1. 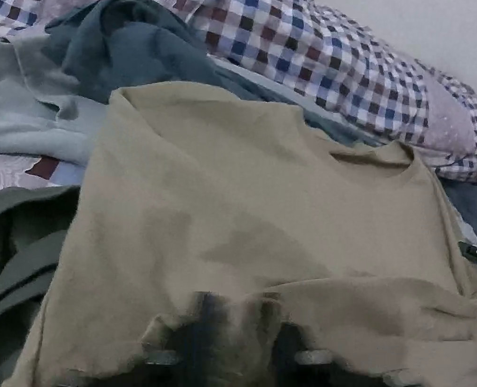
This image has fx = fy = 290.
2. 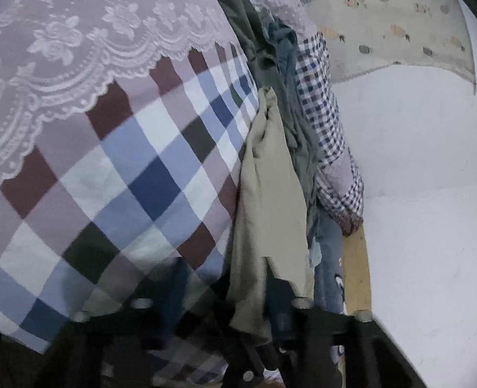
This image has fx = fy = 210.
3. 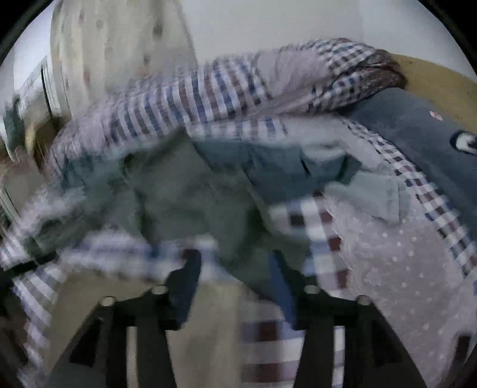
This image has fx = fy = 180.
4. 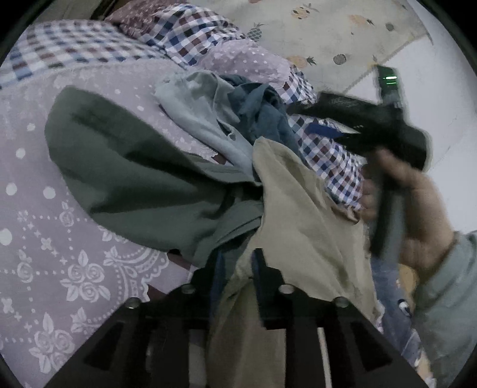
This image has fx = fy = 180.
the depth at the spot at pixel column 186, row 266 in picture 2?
around 10.0 centimeters
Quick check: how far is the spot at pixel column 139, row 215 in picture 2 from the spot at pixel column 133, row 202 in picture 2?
around 0.6 centimeters
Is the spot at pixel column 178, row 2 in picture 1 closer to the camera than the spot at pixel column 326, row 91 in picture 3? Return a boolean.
true
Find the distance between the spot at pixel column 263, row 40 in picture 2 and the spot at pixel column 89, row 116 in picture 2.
around 38.4 centimeters
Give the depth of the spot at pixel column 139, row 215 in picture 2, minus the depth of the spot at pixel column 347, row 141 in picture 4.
-12.4 centimeters
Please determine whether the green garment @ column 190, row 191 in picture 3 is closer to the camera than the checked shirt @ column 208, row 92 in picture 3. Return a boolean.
true
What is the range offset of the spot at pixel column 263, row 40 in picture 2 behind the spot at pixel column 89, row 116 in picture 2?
around 26.3 centimeters
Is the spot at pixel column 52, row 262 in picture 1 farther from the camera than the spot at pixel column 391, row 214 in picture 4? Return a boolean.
false
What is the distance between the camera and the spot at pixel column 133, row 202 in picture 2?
around 8.0 centimeters
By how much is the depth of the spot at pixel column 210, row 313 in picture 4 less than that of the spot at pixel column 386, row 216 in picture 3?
14.2 centimeters
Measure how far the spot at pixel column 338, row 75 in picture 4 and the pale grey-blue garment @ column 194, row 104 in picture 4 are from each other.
around 103.7 centimeters
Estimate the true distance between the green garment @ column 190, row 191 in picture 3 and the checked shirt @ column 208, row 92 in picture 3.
around 43.2 centimeters
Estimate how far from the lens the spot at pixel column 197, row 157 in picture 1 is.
around 21.0 centimeters
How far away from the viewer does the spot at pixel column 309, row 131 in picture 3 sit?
around 47.7 centimeters
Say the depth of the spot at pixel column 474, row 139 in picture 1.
around 66.1 centimeters
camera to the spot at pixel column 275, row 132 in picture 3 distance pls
around 48.8 centimeters
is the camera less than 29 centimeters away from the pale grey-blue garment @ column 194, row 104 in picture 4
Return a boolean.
true
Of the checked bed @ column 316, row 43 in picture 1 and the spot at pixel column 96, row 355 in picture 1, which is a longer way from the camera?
the checked bed @ column 316, row 43 in picture 1
